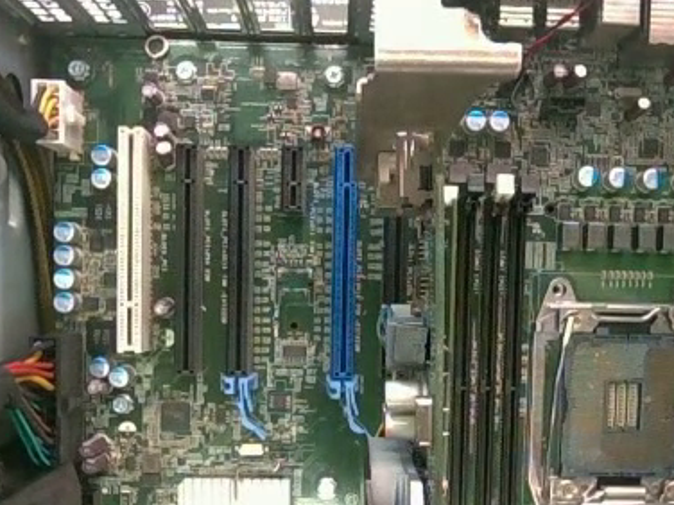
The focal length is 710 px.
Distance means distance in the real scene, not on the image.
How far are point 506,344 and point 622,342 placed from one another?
4.8cm

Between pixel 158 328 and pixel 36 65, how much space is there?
0.369ft

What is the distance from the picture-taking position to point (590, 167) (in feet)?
0.929

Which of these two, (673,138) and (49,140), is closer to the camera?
(49,140)

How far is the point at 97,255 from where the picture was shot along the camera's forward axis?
28.4 centimetres

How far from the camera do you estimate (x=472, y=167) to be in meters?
0.285

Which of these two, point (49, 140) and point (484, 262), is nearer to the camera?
point (49, 140)

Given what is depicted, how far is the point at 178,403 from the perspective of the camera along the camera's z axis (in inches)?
11.06

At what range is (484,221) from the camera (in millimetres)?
283

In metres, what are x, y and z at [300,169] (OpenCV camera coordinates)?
(-0.014, -0.032, 0.283)

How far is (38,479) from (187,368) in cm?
7.1

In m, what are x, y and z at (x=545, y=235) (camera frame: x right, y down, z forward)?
(0.085, -0.007, 0.285)

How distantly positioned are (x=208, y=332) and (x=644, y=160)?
189 millimetres

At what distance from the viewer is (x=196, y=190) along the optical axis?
0.931 feet

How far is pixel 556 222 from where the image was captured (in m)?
0.285

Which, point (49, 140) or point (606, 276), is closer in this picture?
point (49, 140)

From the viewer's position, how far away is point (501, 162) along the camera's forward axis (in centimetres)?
28.7
